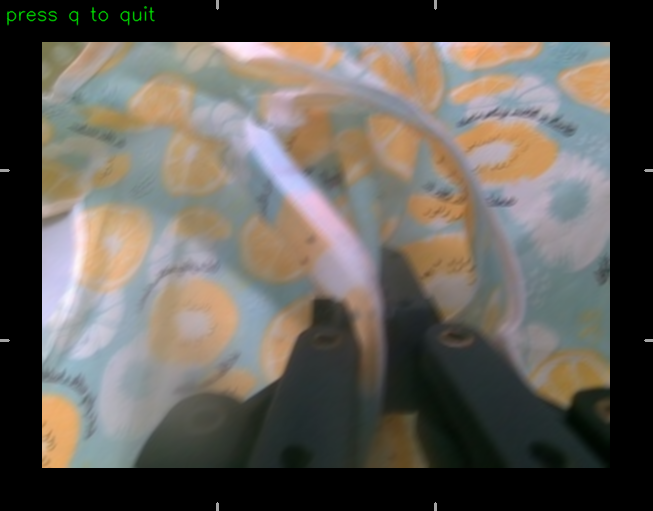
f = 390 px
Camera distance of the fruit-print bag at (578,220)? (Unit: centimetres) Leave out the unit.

15.9

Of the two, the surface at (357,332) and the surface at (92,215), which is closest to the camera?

surface at (357,332)

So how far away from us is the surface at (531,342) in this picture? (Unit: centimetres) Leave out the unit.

14.9

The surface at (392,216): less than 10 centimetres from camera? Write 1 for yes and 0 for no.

0

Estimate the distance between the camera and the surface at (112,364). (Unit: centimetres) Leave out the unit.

19.5

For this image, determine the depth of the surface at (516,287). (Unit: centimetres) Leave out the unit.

12.4

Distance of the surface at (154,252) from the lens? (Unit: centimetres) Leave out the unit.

21.5

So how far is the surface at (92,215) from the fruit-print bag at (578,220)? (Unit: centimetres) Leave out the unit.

25.4

